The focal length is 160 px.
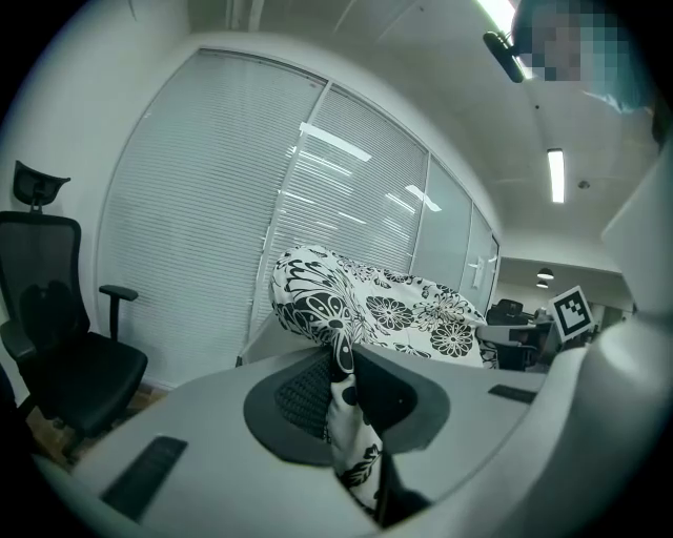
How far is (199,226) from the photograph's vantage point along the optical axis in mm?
368

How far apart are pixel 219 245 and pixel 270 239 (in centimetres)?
15.8

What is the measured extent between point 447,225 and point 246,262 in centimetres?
87.7

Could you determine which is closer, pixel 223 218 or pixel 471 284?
pixel 223 218

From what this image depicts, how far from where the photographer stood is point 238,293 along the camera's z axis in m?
0.46

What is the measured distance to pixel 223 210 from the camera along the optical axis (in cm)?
38.3

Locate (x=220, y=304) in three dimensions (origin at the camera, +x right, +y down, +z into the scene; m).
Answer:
(-0.391, 0.119, 0.447)

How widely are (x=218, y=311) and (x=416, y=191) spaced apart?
85.7 centimetres

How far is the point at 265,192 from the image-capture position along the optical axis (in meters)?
0.41

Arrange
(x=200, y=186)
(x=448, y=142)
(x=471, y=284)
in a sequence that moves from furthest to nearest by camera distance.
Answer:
(x=471, y=284) > (x=448, y=142) > (x=200, y=186)

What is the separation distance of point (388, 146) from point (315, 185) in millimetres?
290

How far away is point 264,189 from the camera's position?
40.8cm

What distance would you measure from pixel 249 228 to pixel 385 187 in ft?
1.55

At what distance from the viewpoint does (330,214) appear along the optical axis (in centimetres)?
49.1

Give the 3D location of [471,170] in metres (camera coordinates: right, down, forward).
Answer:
(0.678, -0.500, 0.591)

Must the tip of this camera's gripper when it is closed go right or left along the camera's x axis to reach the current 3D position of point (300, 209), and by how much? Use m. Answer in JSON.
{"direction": "left", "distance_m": 0.124}

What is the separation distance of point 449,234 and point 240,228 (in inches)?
35.92

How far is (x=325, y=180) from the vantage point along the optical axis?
45.3 centimetres

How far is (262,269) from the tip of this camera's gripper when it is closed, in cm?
42.0

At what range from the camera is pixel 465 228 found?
741 mm

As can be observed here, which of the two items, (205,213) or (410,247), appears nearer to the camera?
(205,213)

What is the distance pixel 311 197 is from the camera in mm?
456

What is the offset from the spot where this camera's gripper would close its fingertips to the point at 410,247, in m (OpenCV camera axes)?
(0.304, -0.144, 0.541)

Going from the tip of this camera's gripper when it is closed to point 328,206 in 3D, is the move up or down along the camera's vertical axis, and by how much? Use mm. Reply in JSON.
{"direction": "up", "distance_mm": 249}

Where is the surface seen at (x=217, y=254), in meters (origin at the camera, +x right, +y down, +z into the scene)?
(-0.363, -0.041, 0.406)

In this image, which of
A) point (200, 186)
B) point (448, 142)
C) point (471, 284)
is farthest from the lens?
point (471, 284)

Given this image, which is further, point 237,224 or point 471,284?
point 471,284
